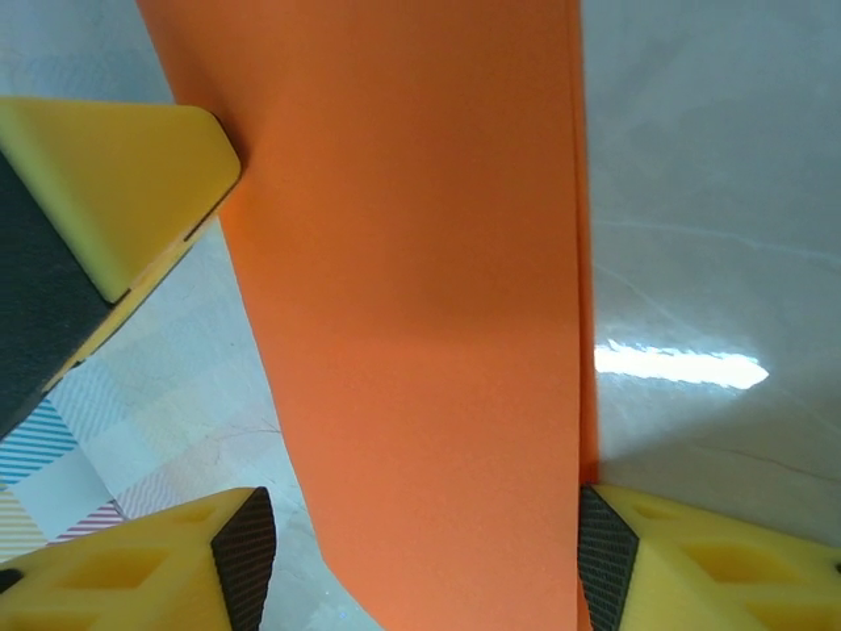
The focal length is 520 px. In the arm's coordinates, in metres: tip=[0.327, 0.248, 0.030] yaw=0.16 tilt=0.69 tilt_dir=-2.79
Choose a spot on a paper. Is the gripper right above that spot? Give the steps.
Paper: at (421, 329)
Going straight down, the gripper lands at: (474, 455)
Offset right in the image ~ -0.014 m
Offset up in the image ~ 0.024 m
Image right, in the arm's axes = (cos(yaw), sin(yaw)) = (cos(0.16), sin(0.16)) = (0.987, 0.159)
Image up, in the arm's axes = (-sin(yaw), cos(yaw)) = (-0.159, 0.987)
Move = offset right * image right + offset up * image up = -0.014 * (0.987, 0.159) + 0.024 * (-0.159, 0.987) = (-0.018, 0.021) m
New position = tip + move = (0.327, 0.248) + (-0.018, 0.021) = (0.309, 0.269) m
Distance to move = sqrt((-0.018)**2 + 0.021**2) = 0.028 m
Lined up (within 0.02 m)? 0.028 >= 0.02, so no
